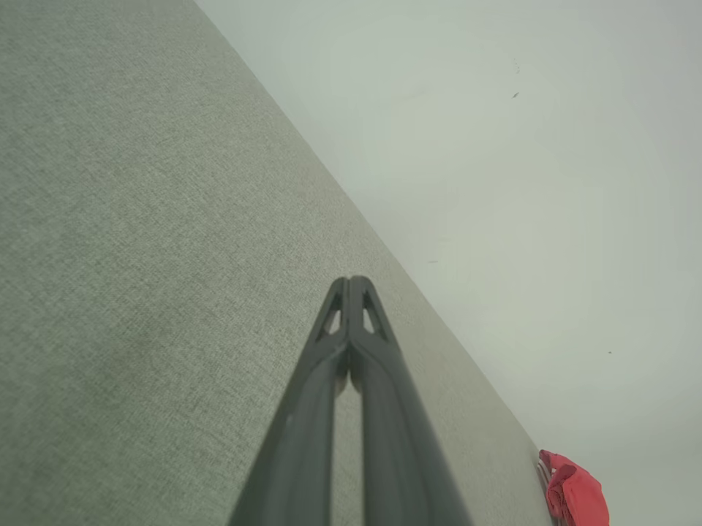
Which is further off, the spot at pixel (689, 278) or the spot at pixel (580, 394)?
It would be the spot at pixel (580, 394).
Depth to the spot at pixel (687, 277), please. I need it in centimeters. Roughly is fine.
Depth: 63 centimetres.
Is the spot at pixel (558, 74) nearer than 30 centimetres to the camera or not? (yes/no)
no
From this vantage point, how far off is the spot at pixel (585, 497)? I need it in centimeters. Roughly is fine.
Approximately 55 centimetres.
